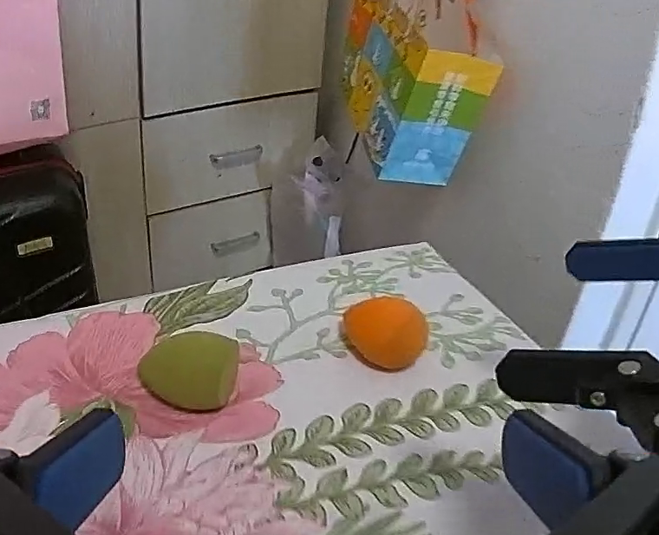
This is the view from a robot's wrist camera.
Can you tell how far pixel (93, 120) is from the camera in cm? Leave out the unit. 95.0
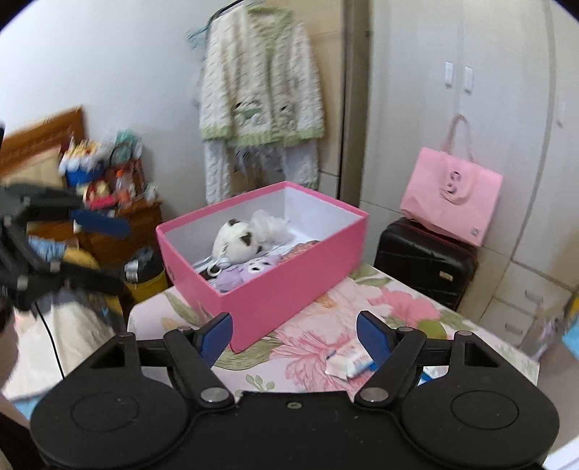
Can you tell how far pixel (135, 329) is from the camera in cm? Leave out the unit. 34.9
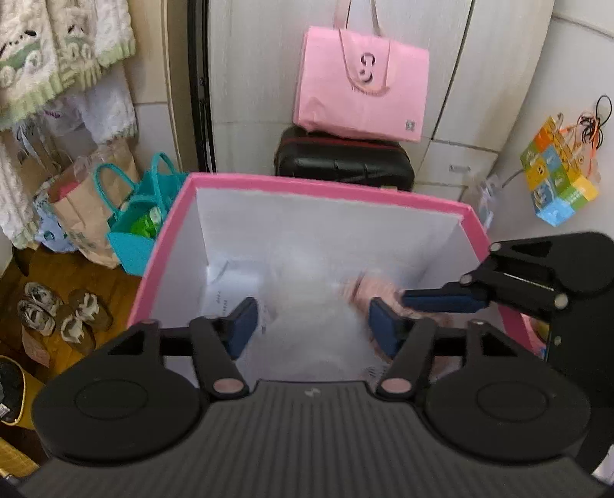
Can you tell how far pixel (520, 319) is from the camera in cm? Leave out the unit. 13.0
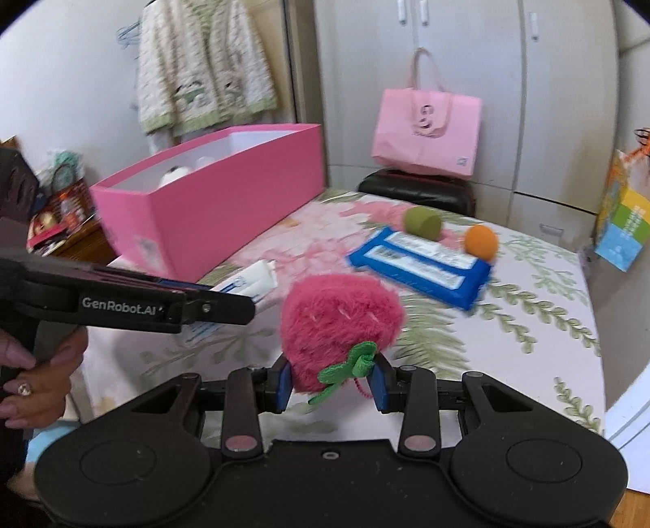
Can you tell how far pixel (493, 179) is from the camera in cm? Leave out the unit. 85.7
